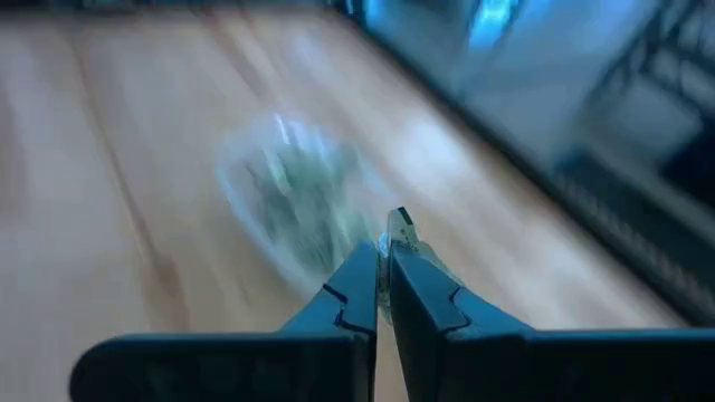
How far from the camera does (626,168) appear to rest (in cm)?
217.8

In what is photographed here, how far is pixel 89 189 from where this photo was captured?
0.871 ft

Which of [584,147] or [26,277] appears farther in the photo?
[584,147]

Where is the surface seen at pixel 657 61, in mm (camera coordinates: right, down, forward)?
(1851, -841, 2203)

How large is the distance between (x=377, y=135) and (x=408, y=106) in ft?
0.258

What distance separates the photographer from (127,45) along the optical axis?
0.396 m

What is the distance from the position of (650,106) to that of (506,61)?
93.3 centimetres

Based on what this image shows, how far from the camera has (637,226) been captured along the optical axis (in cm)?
169.5

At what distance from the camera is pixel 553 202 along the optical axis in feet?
1.220

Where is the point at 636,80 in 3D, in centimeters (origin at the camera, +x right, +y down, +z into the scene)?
(179.5, -75.6, 229.8)

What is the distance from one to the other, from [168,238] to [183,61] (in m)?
0.235

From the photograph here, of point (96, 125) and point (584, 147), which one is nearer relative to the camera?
point (96, 125)

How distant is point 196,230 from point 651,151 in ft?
8.853

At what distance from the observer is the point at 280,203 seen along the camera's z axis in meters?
0.264

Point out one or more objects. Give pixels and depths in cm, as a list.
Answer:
- bin (293, 195): 26.3 cm

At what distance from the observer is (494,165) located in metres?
0.398

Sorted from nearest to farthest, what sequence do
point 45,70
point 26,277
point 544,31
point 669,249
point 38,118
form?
point 26,277 → point 38,118 → point 45,70 → point 669,249 → point 544,31

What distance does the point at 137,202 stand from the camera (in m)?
0.268
